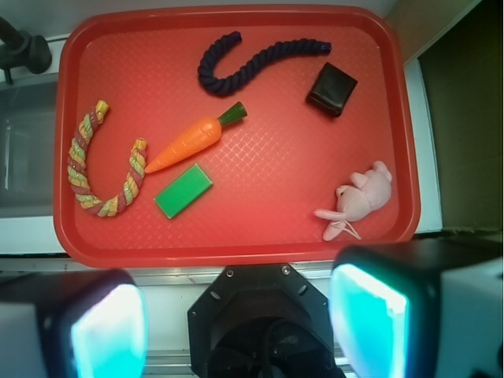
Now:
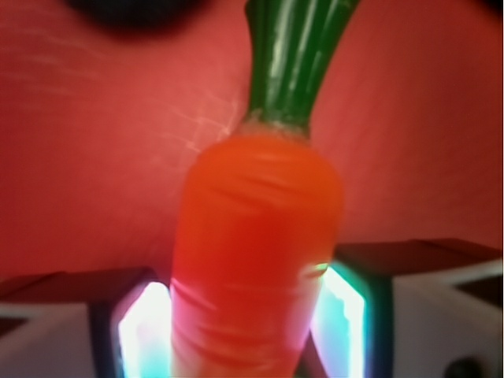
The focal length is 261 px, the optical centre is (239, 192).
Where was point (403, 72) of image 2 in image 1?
[285, 125]
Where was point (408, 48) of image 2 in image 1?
[290, 119]
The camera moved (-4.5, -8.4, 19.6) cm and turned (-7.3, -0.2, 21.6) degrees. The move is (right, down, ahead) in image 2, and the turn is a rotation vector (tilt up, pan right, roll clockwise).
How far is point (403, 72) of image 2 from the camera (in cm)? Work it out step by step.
Match in image 1: (285, 125)
Lens distortion: too large to triangulate
Depth: about 9.0 cm
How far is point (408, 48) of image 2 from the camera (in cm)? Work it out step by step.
Match in image 1: (290, 119)
Lens distortion: too large to triangulate
Depth: about 9.0 cm
